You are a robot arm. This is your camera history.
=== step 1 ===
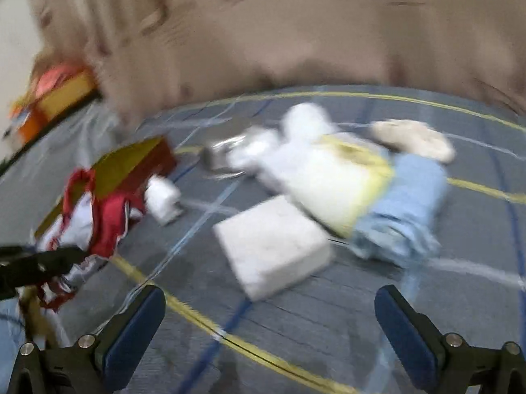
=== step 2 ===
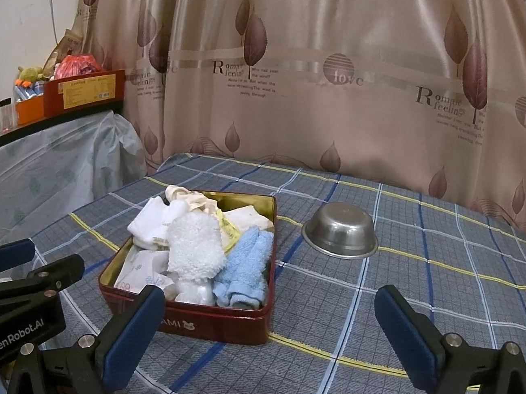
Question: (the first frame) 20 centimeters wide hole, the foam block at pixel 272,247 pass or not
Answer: Yep

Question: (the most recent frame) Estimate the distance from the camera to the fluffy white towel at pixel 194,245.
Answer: Approximately 24.1 centimeters

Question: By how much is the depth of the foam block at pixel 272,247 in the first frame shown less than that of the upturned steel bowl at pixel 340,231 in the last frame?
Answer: 16.9 centimeters

